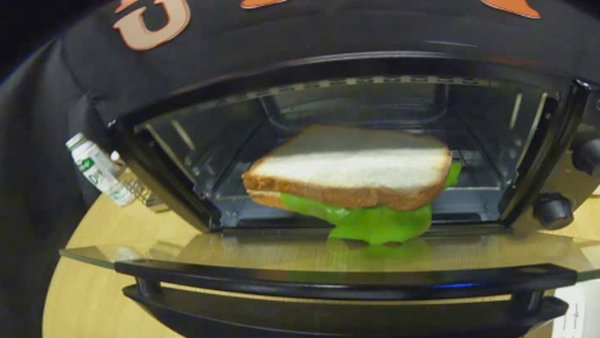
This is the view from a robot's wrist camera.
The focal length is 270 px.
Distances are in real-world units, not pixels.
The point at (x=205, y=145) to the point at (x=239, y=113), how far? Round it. 8 cm
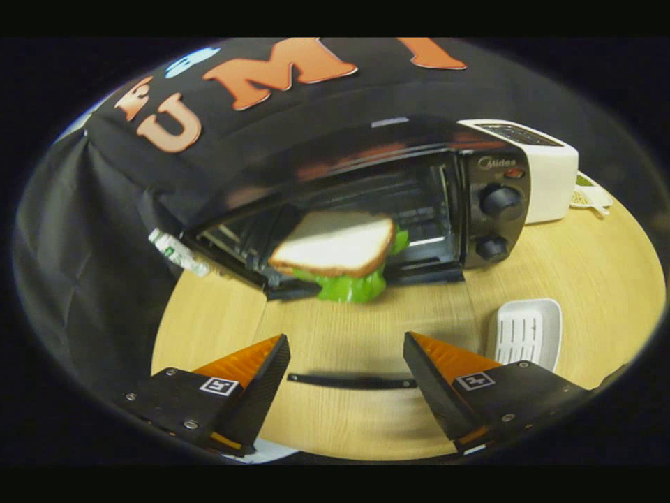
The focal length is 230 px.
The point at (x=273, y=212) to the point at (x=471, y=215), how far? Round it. 31 cm
